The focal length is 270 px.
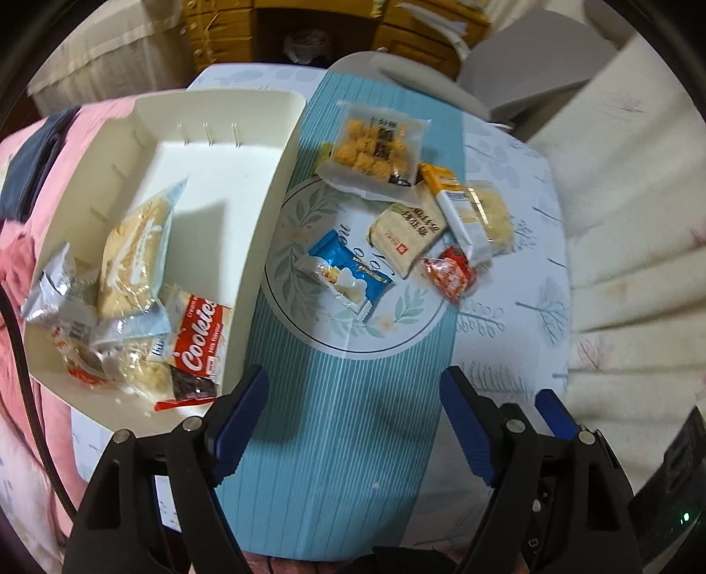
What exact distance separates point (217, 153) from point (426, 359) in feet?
1.076

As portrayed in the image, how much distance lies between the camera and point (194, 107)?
7.90 inches

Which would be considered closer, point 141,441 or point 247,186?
point 141,441

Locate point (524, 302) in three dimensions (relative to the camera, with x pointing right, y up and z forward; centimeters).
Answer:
(22.1, -0.4, 30.0)

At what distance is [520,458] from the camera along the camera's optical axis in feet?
0.182

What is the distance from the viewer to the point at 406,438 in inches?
9.64

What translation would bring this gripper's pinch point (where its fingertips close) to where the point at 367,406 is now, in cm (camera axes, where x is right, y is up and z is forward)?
(1.5, -6.6, 11.4)

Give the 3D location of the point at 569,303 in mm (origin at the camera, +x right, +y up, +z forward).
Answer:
(333, -7, 319)

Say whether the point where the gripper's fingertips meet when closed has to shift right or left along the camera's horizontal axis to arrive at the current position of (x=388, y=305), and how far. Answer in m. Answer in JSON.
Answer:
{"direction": "right", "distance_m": 0.036}

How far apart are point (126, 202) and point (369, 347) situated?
33.3 cm

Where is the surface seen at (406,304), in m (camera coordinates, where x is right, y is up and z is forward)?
(0.054, -0.005, 0.269)

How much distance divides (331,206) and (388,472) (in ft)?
0.924

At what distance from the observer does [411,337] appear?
0.264 meters

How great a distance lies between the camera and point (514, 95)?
0.358m

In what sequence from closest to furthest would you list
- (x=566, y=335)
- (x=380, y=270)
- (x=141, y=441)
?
(x=141, y=441) → (x=380, y=270) → (x=566, y=335)

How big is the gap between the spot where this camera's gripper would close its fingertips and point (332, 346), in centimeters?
12.0

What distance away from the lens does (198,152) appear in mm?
255

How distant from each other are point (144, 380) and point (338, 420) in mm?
184

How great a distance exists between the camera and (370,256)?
271 mm

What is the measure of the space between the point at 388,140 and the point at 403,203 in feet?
0.216

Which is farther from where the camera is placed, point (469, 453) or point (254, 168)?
point (254, 168)

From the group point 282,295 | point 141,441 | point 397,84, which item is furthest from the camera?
point 397,84

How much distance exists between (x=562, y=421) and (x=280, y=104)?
0.351 metres

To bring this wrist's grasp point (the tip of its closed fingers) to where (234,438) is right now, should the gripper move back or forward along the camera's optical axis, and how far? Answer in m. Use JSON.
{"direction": "back", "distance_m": 0.057}

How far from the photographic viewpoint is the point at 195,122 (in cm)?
22.3

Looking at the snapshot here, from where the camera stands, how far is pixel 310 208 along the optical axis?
0.268 meters

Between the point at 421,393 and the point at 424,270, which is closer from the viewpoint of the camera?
the point at 421,393
